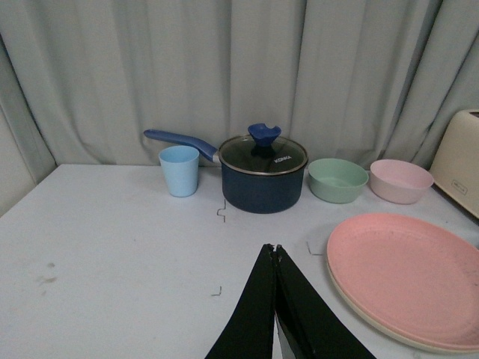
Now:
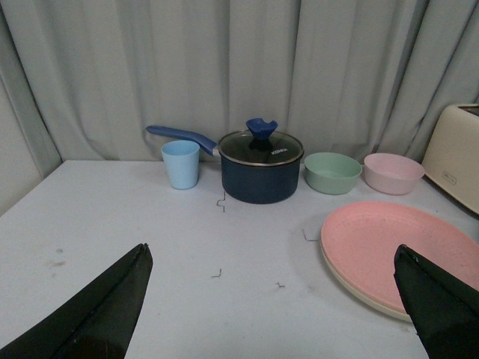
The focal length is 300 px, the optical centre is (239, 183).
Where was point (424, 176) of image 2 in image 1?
[433, 185]
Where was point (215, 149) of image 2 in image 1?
[216, 156]
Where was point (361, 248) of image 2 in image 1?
[368, 264]
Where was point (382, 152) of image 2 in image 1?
[389, 158]
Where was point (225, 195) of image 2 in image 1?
[226, 204]
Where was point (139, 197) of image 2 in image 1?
[136, 205]
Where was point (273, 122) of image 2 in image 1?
[276, 128]
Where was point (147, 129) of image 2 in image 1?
[144, 133]
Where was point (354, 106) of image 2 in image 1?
[360, 111]
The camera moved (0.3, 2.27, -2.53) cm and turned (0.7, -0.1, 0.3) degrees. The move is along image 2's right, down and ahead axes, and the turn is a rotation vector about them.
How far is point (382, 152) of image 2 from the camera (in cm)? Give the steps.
In image 1: (389, 158)
Lens distortion: small
Without the rotation = (389, 158) rotated by (-0.7, 0.1, -0.3) degrees = (389, 161)
Shift in y = 161 - 152 = 9 px, too small to triangulate
Estimated depth ≈ 69.3 cm
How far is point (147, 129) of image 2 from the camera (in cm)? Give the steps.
In image 1: (144, 133)
Lens distortion: small
Without the rotation = (144, 133) rotated by (-0.7, 0.1, -0.3) degrees = (145, 137)
Shift in y = 137 - 129 = 8 px, too small to triangulate
Estimated depth ≈ 65.7 cm
